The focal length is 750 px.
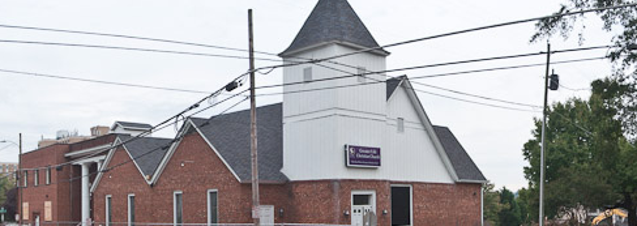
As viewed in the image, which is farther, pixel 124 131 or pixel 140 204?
pixel 124 131

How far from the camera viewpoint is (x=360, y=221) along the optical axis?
99.8 feet

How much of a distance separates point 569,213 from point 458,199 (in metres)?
14.5

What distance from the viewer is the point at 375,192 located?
30.8 meters

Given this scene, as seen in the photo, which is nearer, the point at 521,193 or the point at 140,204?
the point at 140,204

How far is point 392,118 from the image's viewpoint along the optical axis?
32881 millimetres

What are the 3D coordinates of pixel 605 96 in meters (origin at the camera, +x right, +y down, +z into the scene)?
(8.12, -0.48, 20.69)

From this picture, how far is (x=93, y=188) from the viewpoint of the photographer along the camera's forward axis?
150ft

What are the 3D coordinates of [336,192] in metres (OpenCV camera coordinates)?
(0.71, 3.15, 29.57)

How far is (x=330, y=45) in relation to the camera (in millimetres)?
30014

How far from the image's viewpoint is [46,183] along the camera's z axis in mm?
53587

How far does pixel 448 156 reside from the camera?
118ft

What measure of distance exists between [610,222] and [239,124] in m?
28.6

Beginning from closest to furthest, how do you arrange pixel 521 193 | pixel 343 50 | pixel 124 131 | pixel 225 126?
pixel 343 50 < pixel 225 126 < pixel 124 131 < pixel 521 193

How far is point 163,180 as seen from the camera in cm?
3749

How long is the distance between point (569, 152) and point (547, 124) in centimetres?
394

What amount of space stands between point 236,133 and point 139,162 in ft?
25.0

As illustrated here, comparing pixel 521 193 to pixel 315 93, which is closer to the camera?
pixel 315 93

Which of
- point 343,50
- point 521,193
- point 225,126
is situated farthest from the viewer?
point 521,193

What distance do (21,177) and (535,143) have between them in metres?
38.8

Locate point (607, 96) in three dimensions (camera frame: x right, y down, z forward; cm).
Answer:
(813, -48, 2054)

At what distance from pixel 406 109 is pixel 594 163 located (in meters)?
19.7

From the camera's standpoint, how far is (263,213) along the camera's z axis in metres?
31.0
